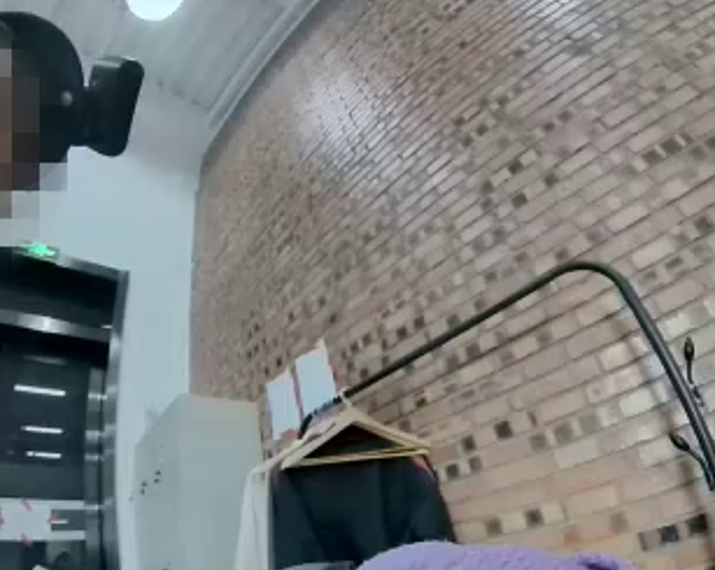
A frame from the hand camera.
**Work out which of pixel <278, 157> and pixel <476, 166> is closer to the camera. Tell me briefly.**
Going with pixel <476, 166>.

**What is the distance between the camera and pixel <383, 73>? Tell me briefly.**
1.9 metres, roughly.

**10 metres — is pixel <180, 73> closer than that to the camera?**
Yes

